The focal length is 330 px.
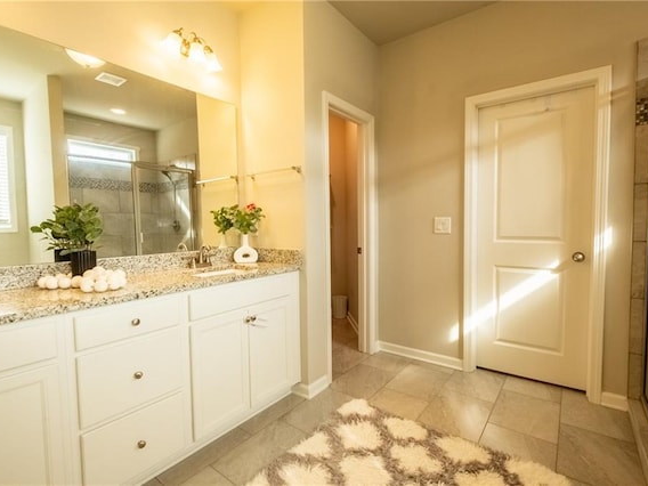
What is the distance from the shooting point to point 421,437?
1.70 meters

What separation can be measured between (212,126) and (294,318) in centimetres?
147

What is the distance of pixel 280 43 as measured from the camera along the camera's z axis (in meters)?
2.20

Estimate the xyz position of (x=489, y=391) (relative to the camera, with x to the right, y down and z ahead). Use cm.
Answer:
(113, 101, 219)

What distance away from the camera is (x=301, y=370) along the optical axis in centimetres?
221

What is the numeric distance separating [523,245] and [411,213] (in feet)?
2.76

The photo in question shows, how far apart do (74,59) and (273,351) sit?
1.88m

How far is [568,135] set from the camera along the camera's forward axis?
208cm

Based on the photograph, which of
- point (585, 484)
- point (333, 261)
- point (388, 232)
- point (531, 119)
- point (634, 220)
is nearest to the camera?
point (585, 484)

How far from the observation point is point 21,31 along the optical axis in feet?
5.00

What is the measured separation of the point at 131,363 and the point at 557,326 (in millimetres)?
2513

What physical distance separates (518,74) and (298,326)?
2275 millimetres

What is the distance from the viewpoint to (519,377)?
92.7 inches

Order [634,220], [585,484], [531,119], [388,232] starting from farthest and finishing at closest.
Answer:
[388,232]
[531,119]
[634,220]
[585,484]

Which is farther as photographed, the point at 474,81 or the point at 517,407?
the point at 474,81

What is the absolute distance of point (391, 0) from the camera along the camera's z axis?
89.1 inches

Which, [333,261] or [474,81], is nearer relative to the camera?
[474,81]

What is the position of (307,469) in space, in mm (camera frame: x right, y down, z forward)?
(-74, 1034, 1496)

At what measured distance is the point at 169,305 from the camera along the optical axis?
4.86 ft

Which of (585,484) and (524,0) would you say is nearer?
(585,484)

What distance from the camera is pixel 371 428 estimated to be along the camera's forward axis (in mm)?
1788

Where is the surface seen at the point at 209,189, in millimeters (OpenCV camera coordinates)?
(-813, -377, 2347)

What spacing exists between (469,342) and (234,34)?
9.45 feet
